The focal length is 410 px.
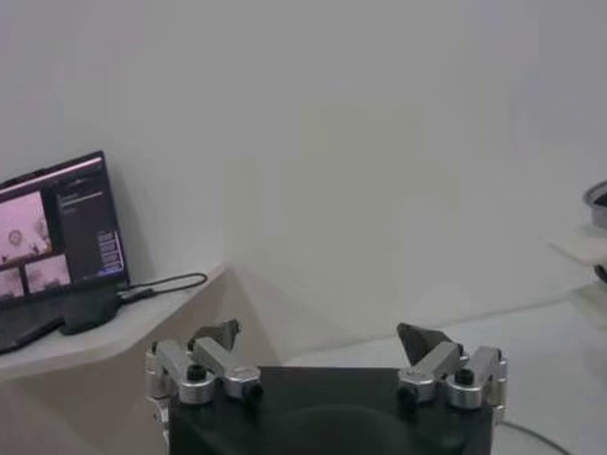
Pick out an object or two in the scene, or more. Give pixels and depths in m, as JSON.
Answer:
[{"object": "laptop", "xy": [36, 241], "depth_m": 0.773}]

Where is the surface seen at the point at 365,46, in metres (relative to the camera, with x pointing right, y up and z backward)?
(0.104, 0.304, -0.691)

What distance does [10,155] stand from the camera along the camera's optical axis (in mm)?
810

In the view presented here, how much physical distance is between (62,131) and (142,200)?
210mm

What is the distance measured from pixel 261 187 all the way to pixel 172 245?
209 millimetres

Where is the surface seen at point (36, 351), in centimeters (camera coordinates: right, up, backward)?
(-31.0, -14.4, -46.5)

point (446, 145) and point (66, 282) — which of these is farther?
point (66, 282)

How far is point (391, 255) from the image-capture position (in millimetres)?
728

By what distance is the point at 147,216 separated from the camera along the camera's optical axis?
782mm

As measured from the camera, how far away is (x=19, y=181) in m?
0.783

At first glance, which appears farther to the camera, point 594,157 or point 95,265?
point 95,265

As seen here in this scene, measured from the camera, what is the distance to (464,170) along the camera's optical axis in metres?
0.692

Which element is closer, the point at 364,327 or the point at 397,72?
the point at 397,72

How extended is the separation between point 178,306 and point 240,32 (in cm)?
48.1

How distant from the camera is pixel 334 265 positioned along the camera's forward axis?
0.744 metres

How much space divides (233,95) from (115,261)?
1.207ft

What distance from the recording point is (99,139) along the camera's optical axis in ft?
2.555

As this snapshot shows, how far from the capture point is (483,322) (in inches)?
27.62
